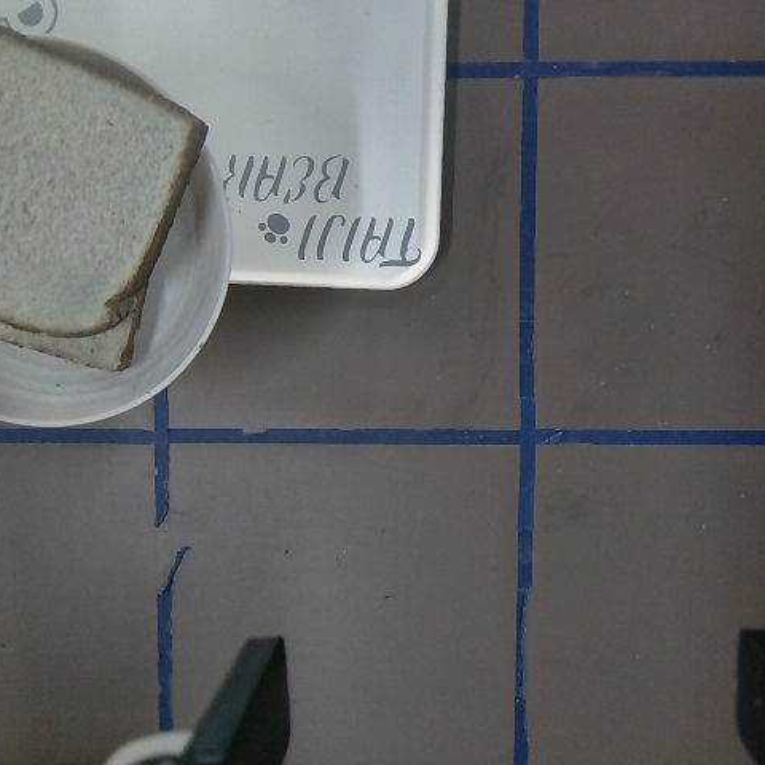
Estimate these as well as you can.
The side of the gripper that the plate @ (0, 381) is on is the left.
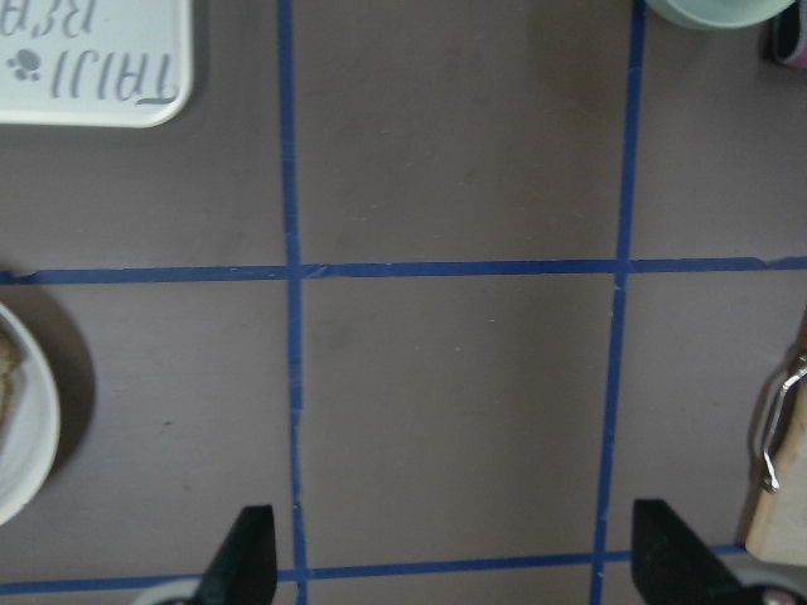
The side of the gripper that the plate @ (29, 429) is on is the left.
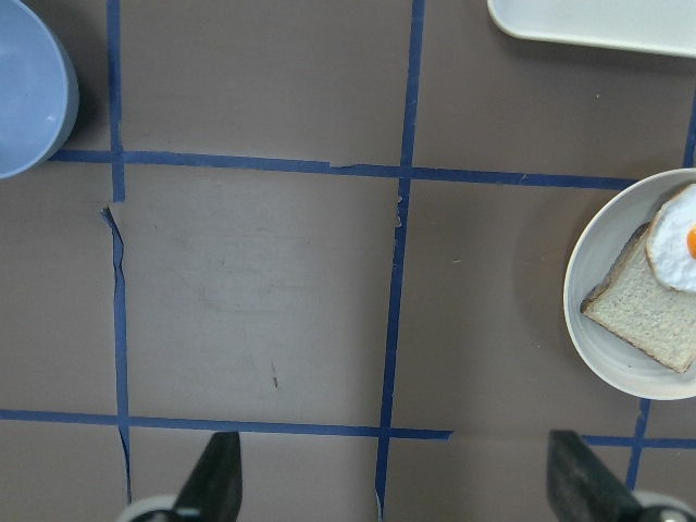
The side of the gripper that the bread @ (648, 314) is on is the right.
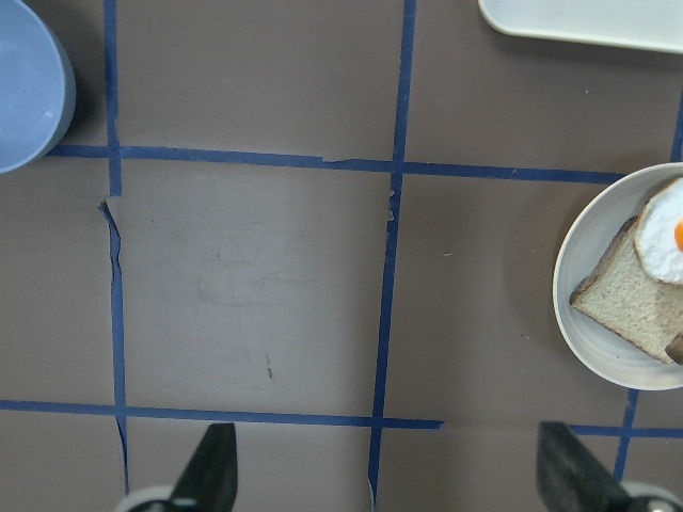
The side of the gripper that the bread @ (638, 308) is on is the right.
